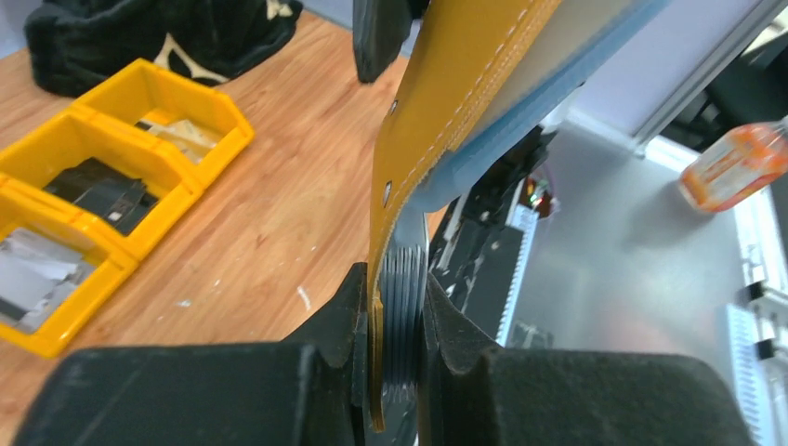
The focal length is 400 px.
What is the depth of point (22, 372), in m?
0.396
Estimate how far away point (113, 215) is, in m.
0.482
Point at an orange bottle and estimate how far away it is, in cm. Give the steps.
Position in the image: (742, 163)
Edges: (723, 136), (757, 190)
Apparent span = √((757 - 723)² + (190 - 136)²) = 64 px
Actual span ≈ 10.8 cm
Distance = focal length · actual span / apparent span = 400 · 10.8 / 64 = 67.5 cm
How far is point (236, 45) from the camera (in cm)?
66.5
